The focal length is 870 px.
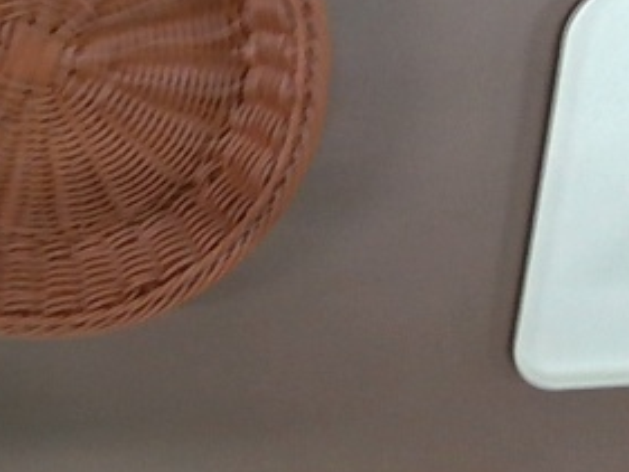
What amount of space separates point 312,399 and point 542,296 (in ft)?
0.536

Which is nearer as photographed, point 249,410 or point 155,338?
point 155,338

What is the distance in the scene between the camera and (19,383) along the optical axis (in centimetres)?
54.1

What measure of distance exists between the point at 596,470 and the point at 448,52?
33.8 centimetres

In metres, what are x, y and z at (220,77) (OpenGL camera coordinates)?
(-0.051, 0.085, -0.462)

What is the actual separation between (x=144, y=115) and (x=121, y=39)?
4.3 cm

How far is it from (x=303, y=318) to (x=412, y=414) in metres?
0.112

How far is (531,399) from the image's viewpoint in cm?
61.2

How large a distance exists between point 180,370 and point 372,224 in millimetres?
155

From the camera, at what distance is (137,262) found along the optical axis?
18.99 inches

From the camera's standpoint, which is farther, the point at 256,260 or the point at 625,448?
the point at 625,448

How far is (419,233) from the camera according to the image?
0.542 meters

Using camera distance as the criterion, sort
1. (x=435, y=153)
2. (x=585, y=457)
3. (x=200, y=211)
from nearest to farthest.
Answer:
(x=200, y=211) < (x=435, y=153) < (x=585, y=457)

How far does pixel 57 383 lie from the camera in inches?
21.49

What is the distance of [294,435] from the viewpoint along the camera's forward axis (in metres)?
0.594

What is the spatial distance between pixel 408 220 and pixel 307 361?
0.375 ft

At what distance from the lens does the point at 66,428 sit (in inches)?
22.11

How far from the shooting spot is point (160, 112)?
1.526ft

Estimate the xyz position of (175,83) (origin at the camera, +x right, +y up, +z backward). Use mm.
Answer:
(-75, 82, -460)

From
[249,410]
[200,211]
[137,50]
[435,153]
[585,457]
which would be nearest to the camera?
[137,50]

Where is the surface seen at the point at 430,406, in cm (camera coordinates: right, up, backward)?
(7.7, -11.5, -60.1)

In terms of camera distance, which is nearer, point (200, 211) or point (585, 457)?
point (200, 211)

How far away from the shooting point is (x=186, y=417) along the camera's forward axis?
22.57 inches
